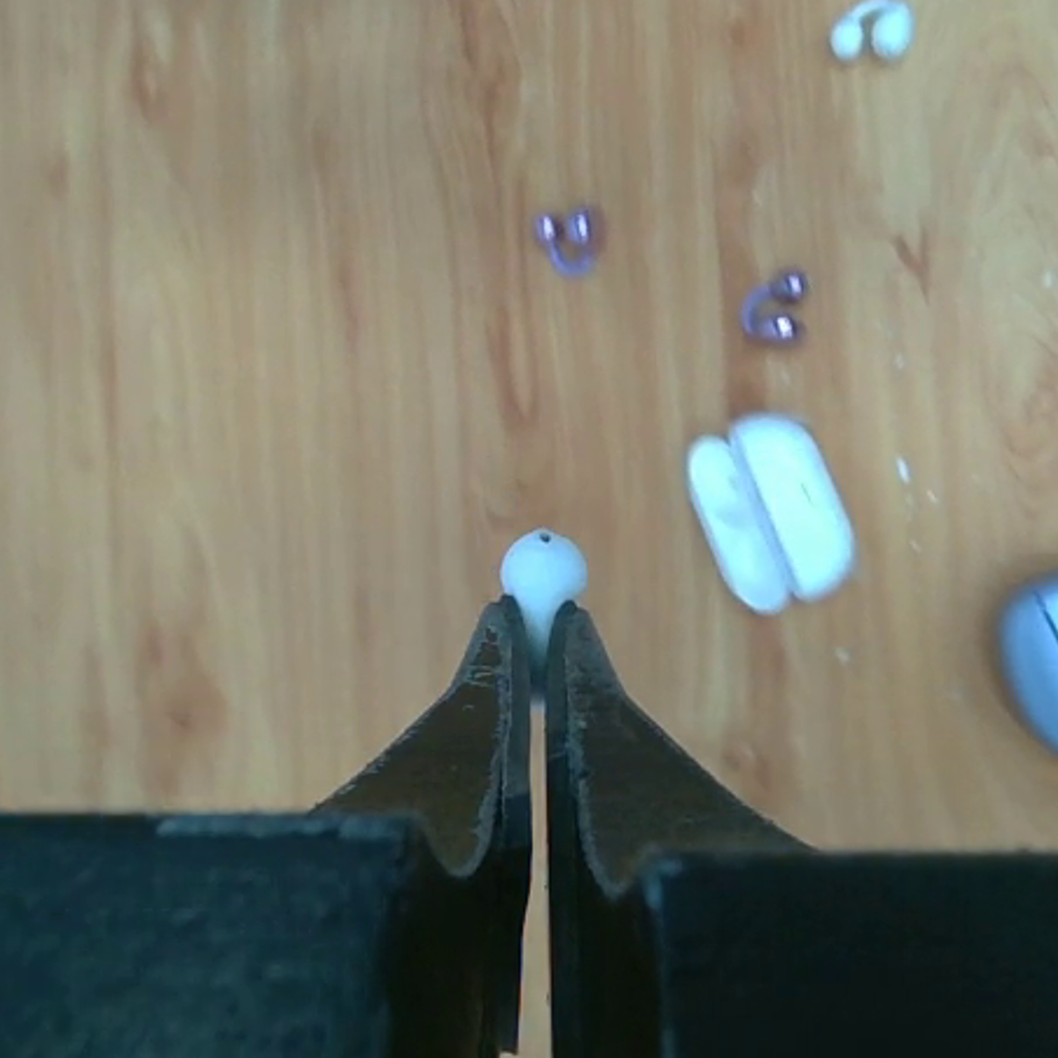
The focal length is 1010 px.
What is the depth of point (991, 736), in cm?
34.8
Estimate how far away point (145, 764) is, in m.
0.500
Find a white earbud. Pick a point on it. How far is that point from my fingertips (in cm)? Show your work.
Where the fingertips would meet: at (541, 625), depth ≈ 14.9 cm
White earbud: at (879, 24), depth ≈ 35.5 cm
Forward = object depth - fingertip depth = 35.5 - 14.9 = 20.6 cm
Right of the fingertips ≈ 11.8 cm
Down from the fingertips ≈ -18.8 cm
Straight-line distance = √(forward² + right² + down²) = √(20.6² + 11.8² + (-18.8)²) = 30.3 cm
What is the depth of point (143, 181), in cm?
49.8
